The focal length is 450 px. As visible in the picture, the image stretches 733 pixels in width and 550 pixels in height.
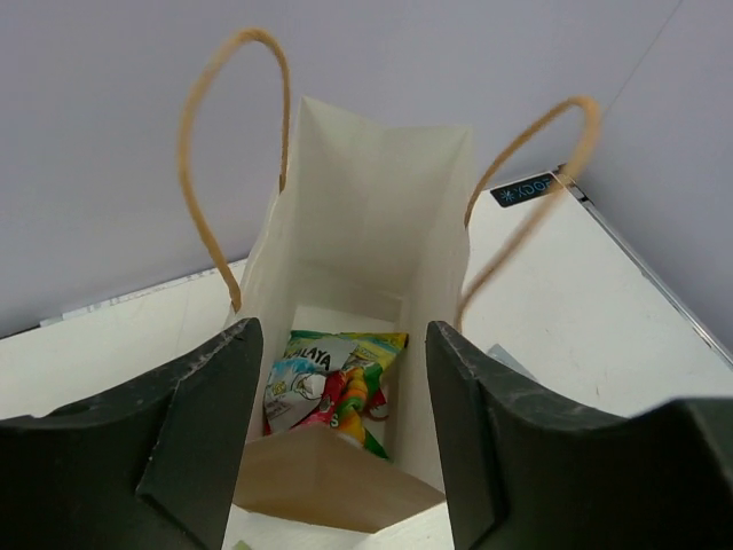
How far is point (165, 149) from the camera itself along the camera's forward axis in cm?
37.1

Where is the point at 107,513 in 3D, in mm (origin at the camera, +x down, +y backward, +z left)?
(34, -65, 37)

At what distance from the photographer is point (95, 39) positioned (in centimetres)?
28.4

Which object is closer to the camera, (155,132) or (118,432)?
(118,432)

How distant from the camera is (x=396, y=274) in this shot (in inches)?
16.38

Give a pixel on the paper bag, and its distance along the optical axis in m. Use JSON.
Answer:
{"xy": [378, 194], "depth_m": 0.318}

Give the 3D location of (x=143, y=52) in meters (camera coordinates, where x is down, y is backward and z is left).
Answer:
(-0.155, -0.303, 0.146)

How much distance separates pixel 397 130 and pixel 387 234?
0.10 m

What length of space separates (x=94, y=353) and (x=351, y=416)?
275 mm

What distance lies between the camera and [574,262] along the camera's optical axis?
56.8 centimetres

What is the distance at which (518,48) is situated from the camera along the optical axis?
447 mm

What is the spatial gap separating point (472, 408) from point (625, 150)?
2.121 ft

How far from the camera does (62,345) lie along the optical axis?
449mm

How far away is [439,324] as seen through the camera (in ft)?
0.45

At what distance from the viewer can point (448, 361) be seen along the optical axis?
11.3cm

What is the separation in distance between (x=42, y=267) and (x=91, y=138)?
6.10 inches

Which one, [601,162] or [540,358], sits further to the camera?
[601,162]

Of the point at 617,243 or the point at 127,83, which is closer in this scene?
the point at 127,83
